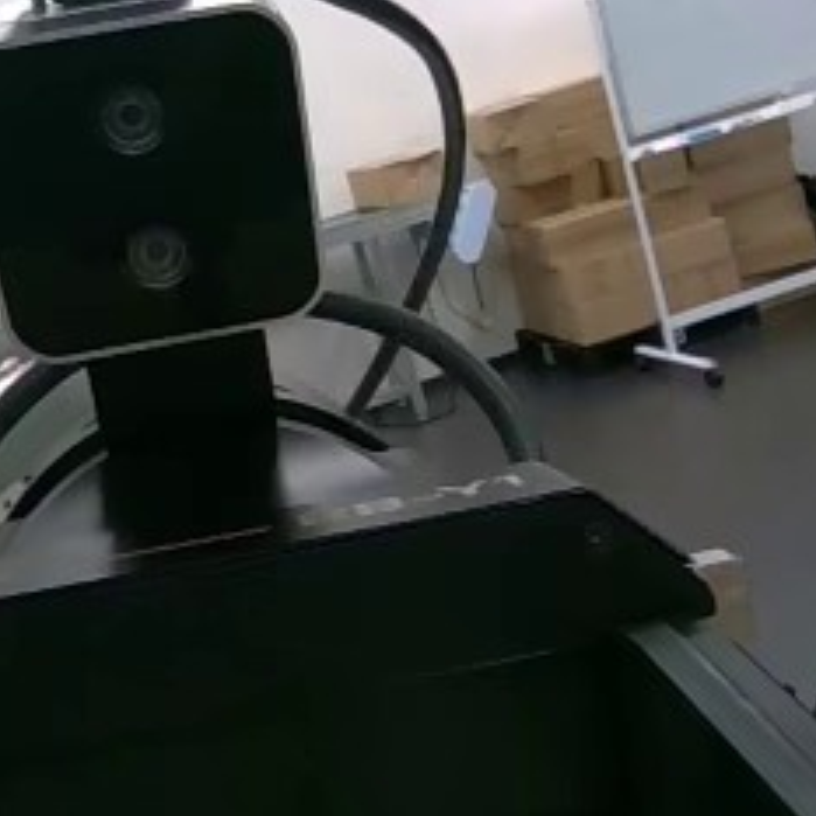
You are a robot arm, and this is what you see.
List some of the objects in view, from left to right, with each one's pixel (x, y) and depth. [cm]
- brown cardboard box: [404, 180], 486.4 cm
- brown cardboard box: [516, 204], 511.1 cm
- brown cardboard box: [530, 120], 496.1 cm
- brown cardboard box: [590, 299], 488.5 cm
- brown cardboard box: [667, 173], 484.1 cm
- brown cardboard box: [684, 250], 484.1 cm
- brown cardboard box: [688, 292], 485.6 cm
- brown cardboard box: [747, 162], 489.6 cm

